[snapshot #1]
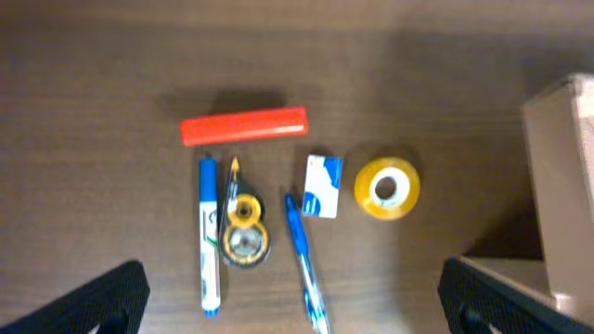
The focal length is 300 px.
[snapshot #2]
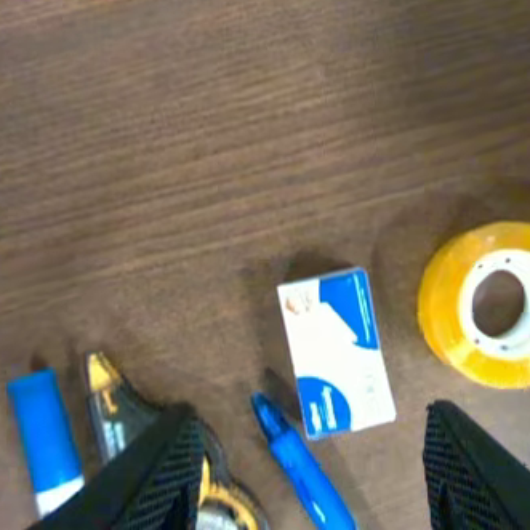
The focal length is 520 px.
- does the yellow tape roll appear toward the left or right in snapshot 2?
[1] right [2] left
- 1
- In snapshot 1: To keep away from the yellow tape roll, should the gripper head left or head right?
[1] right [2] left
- 2
